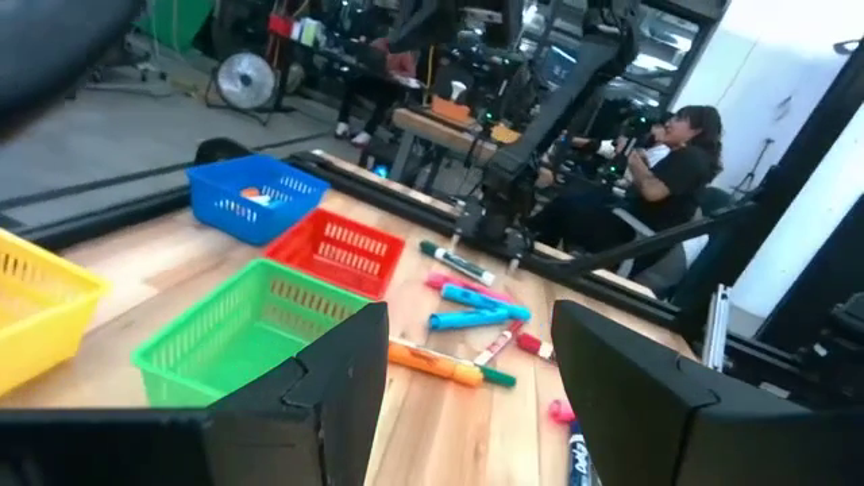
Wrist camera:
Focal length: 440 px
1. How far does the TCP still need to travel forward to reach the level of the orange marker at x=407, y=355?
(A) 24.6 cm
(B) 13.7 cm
A
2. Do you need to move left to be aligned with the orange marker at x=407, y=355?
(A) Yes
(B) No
A
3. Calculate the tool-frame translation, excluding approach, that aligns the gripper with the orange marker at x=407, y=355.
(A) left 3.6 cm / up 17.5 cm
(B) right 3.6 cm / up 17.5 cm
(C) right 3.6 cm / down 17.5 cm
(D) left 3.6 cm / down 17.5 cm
D
